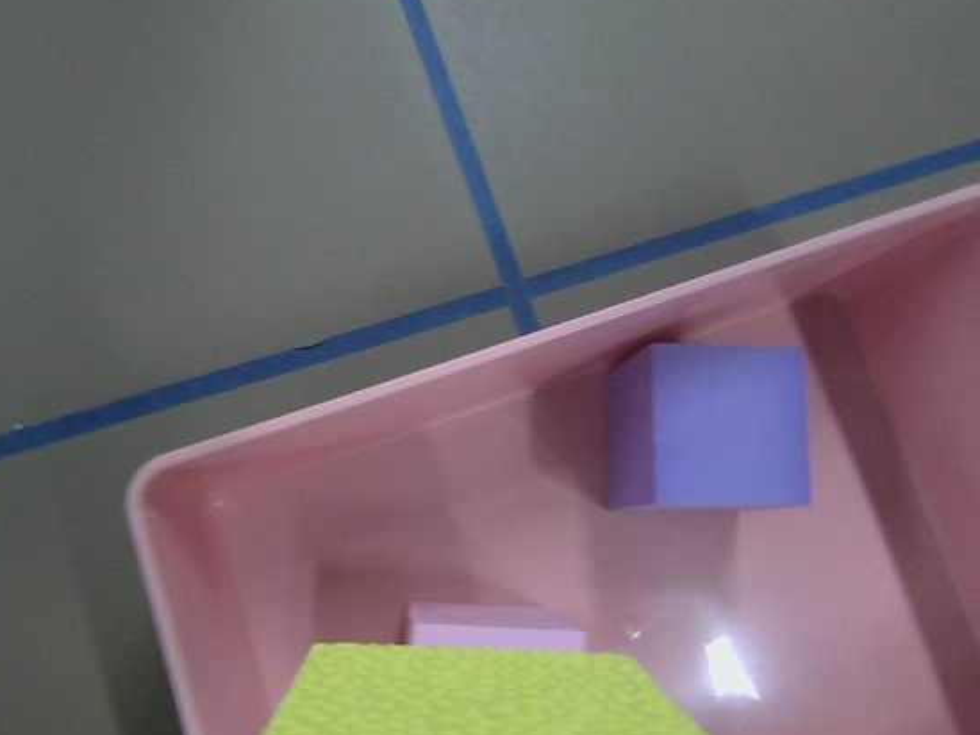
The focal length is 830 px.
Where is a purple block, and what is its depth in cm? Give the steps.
Location: (707, 427)
Edge pixels: (607, 427), (805, 427)
Size in pixels = 805 - 607 = 198 px
Real size ≈ 8.0 cm
Distance = focal length · real size / size in pixels = 830 · 8.0 / 198 = 33.5 cm
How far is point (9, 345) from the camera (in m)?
0.367
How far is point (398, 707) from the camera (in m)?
0.112
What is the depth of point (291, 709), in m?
0.113
